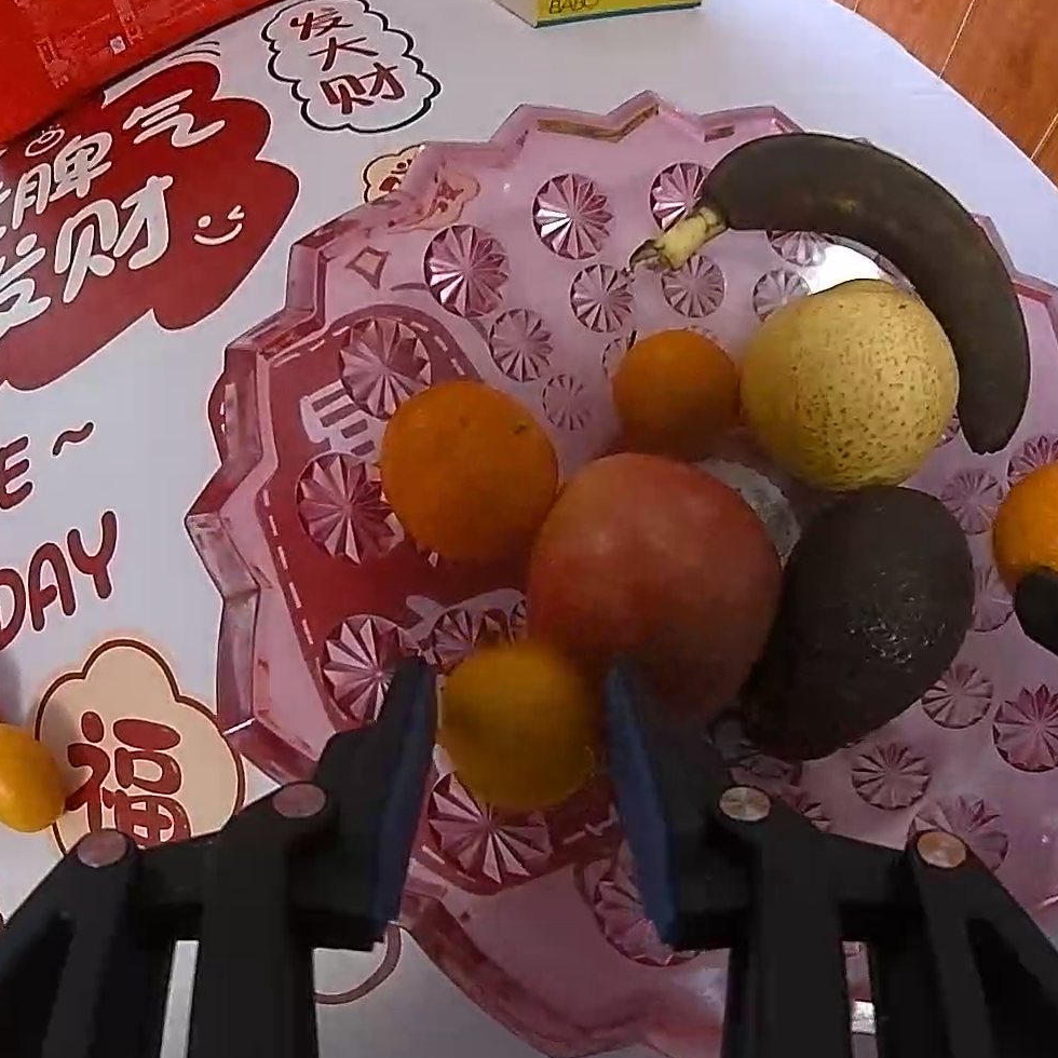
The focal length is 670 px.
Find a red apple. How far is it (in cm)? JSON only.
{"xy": [650, 559], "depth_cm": 13.7}
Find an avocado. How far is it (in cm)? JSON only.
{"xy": [868, 612], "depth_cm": 14.3}
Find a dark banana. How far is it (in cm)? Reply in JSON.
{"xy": [916, 241], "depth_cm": 16.9}
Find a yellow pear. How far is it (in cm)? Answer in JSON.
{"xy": [844, 382], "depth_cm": 15.0}
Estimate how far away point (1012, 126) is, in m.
1.116
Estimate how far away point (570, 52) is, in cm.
32.5
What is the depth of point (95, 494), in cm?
21.5
